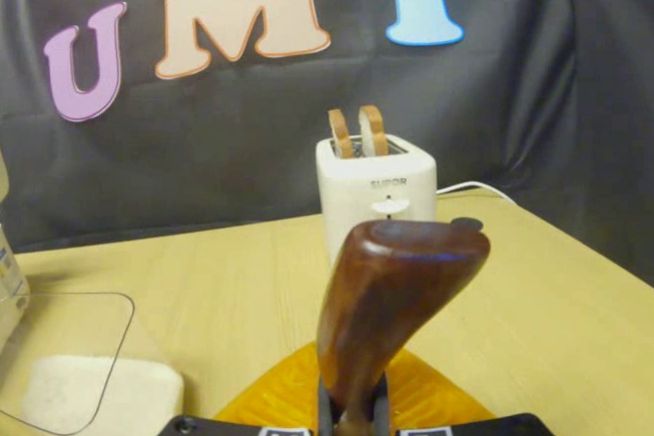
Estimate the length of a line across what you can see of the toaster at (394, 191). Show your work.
Actual span ≈ 11.5 cm
Endpoints: (321, 202), (436, 186)
Apparent span = √((436 - 321)² + (202 - 186)²) = 116 px
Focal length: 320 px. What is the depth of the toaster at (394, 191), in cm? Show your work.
Depth = focal length · actual span / apparent span = 320 · 11.5 / 116 = 31.7 cm
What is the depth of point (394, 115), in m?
0.59
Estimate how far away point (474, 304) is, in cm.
31.1
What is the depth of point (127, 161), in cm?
54.6
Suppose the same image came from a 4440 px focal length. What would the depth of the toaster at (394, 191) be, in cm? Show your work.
Depth = focal length · actual span / apparent span = 4440 · 11.5 / 116 = 440.2 cm
